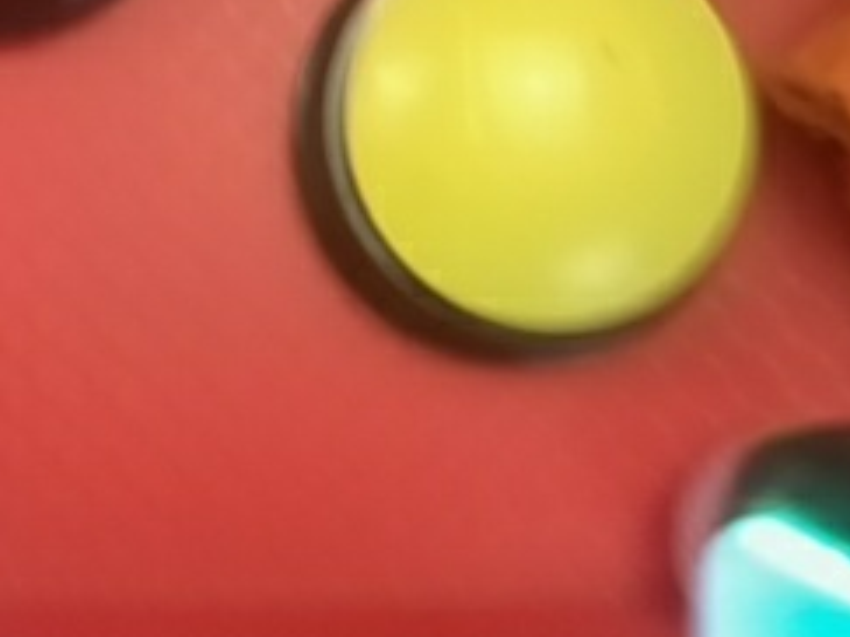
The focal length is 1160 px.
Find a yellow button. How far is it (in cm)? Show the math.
Pixel: (543, 106)
Edges: (358, 0), (722, 242)
Apparent size = sqrt((722 - 358)^2 + (242 - 0)^2) = 437 px
Actual size: about 7.6 cm
Depth = focal length * actual size / apparent size = 1160 * 7.6 / 437 = 20.2 cm
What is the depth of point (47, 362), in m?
0.23
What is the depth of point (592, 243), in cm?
19.7
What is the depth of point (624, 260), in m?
0.20
